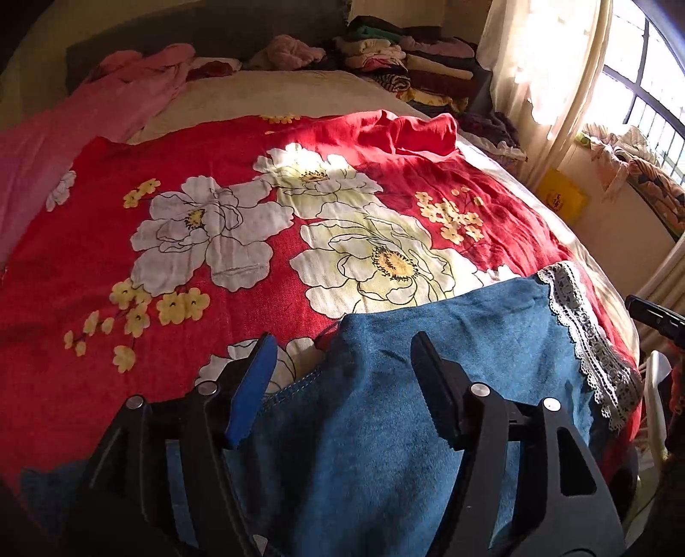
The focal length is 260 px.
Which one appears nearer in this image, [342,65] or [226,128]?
[226,128]

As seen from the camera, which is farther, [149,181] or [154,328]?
[149,181]

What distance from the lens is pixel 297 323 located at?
0.177 meters

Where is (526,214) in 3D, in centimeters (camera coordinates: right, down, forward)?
(27.1, -8.7, 31.1)

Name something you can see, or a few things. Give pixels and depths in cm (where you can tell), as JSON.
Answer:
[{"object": "white lace hem", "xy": [587, 334]}, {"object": "pink blanket", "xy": [64, 142]}, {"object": "red floral sheet", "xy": [214, 240], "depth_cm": 21.0}]

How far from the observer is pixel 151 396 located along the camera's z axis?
12.5 cm

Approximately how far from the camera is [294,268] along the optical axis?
0.674 ft

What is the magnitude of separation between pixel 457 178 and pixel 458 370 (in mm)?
359

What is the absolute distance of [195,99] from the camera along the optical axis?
649mm

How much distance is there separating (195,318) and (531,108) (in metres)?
1.965

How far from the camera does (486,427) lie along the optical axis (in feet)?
0.179

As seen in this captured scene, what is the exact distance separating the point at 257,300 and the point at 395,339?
99mm

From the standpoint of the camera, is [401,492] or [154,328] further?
[154,328]

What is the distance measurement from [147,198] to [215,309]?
0.164 metres

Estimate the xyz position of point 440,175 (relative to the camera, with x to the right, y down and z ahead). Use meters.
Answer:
(0.149, -0.148, 0.362)

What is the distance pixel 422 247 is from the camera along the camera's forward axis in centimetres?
25.7

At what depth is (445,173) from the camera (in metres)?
0.363

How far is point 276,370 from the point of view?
154 millimetres
